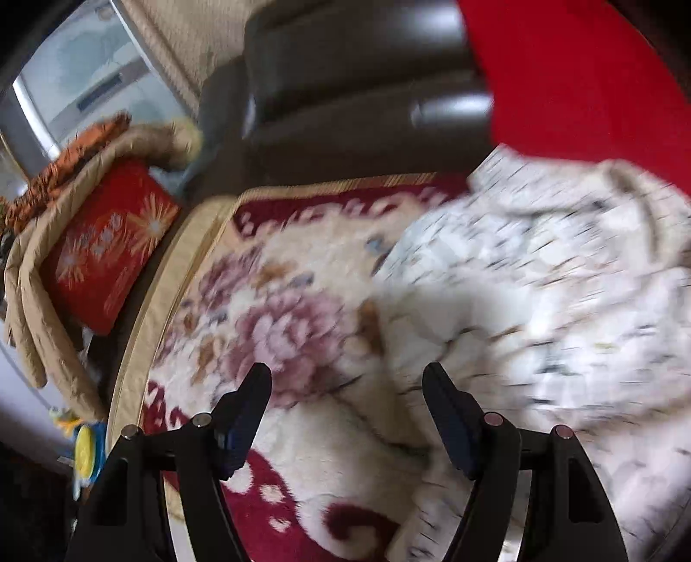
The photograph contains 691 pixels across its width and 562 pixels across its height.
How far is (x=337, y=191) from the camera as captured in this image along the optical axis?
0.38m

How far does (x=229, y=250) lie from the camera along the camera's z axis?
0.40 m

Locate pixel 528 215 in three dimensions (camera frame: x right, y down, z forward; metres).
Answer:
(0.141, -0.063, 0.161)

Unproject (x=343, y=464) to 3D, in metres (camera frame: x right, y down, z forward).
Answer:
(-0.001, 0.111, 0.153)

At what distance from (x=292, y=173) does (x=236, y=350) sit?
0.34 meters

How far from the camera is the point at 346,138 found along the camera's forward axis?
1.194 ft

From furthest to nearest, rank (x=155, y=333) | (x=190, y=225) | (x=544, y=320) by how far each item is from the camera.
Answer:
(x=190, y=225) > (x=155, y=333) > (x=544, y=320)

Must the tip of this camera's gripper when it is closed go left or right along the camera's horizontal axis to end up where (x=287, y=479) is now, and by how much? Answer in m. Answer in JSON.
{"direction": "left", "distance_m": 0.042}

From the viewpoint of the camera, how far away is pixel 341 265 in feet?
0.89

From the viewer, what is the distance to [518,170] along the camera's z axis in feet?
0.60

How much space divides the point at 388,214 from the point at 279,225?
17.0 centimetres

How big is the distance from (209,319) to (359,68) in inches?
18.21

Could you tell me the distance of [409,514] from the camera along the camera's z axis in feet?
0.39

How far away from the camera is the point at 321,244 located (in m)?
0.31

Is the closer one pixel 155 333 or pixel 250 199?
pixel 155 333

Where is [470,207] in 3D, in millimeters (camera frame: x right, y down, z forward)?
(97, -69, 180)

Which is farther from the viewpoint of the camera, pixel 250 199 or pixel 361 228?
pixel 250 199

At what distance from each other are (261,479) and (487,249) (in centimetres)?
23.5

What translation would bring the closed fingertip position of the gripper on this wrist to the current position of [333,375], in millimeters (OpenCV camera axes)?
(-8, 24, 68)

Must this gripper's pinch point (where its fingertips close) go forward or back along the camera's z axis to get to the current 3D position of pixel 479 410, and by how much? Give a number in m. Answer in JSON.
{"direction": "back", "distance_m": 0.055}

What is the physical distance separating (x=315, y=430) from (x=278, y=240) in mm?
257

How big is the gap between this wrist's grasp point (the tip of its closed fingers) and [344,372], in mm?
69

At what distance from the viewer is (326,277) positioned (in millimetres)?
269

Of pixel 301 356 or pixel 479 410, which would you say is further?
pixel 301 356

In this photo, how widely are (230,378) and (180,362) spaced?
0.372 feet

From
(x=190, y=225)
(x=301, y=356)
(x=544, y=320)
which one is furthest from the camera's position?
(x=190, y=225)

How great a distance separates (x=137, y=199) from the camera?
338mm
